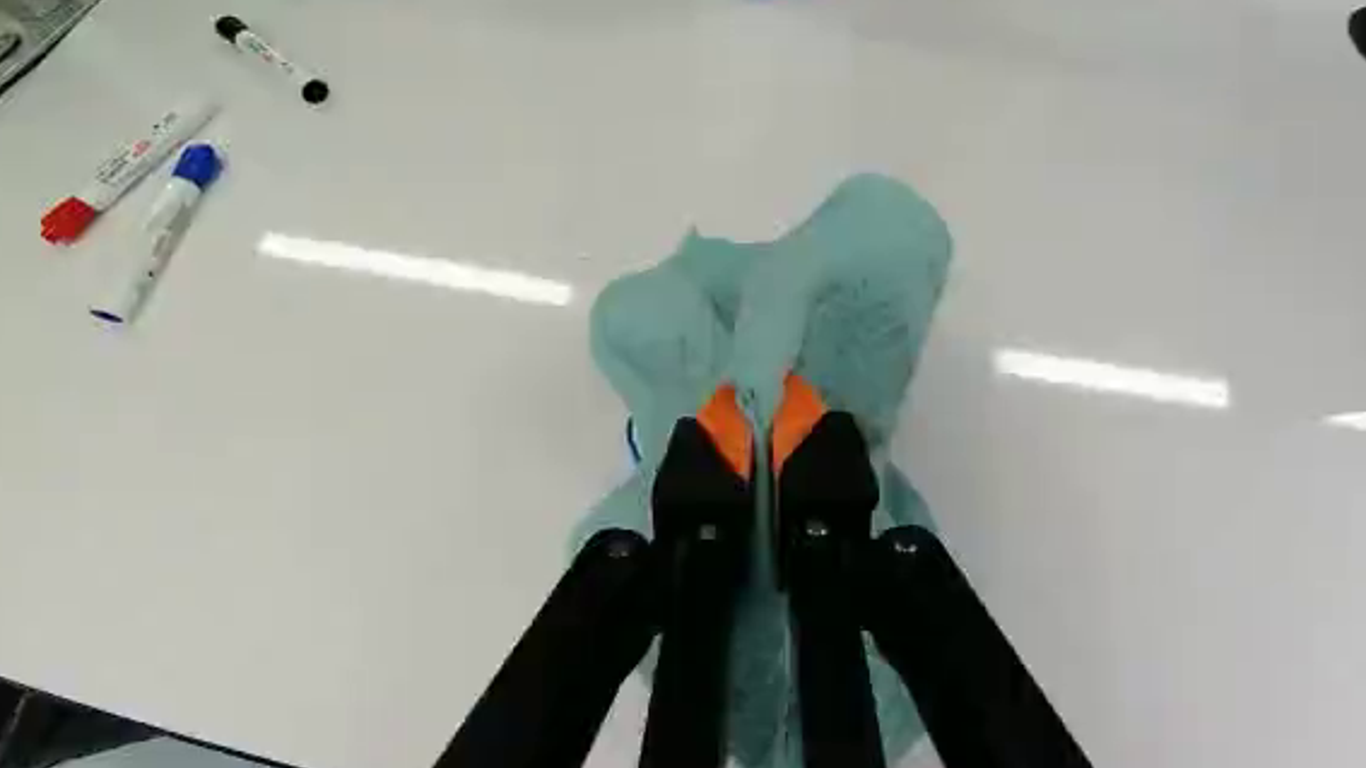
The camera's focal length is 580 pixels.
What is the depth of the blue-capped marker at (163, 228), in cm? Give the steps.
Actual size ~ 12.3 cm
Edges: (110, 322), (211, 144)
Apparent size = sqrt((211 - 110)**2 + (322 - 144)**2) = 205 px
Distance from the camera = focal length * actual size / apparent size = 580 * 12.3 / 205 = 34.8 cm
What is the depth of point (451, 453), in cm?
28.3
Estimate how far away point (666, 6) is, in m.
0.43
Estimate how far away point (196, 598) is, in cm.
25.5
